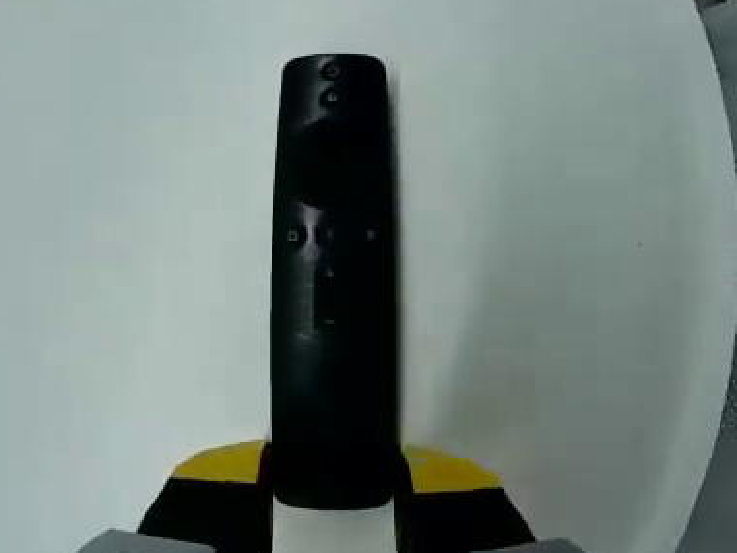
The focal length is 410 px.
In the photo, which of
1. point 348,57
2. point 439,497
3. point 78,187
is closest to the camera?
point 439,497

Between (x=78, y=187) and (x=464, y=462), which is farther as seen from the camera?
(x=78, y=187)

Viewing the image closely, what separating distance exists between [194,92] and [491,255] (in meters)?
0.133

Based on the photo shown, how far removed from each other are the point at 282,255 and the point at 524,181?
92 mm

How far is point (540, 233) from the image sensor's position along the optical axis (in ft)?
0.462

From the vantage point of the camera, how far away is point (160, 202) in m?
0.139

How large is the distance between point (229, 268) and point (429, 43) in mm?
120

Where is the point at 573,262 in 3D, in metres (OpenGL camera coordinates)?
(0.076, 0.004, -0.140)

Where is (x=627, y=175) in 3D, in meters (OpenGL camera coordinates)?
(0.110, 0.039, -0.144)

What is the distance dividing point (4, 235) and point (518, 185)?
227 millimetres

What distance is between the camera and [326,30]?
0.149m

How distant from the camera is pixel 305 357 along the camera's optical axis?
0.113 meters

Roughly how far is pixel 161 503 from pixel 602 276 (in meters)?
0.158

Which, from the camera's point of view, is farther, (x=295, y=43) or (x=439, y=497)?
(x=295, y=43)

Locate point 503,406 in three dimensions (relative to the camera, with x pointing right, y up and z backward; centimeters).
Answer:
(4.7, -4.6, -13.4)

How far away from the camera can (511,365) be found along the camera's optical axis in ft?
0.445

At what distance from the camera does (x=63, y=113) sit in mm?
143

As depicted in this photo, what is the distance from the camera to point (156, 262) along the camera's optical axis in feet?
0.448

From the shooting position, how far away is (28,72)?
145 millimetres

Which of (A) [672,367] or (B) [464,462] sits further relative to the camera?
(A) [672,367]

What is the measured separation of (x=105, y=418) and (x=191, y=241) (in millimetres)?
79

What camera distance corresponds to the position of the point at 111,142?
5.57 inches

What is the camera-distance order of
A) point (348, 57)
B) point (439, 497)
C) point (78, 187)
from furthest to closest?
point (78, 187)
point (348, 57)
point (439, 497)
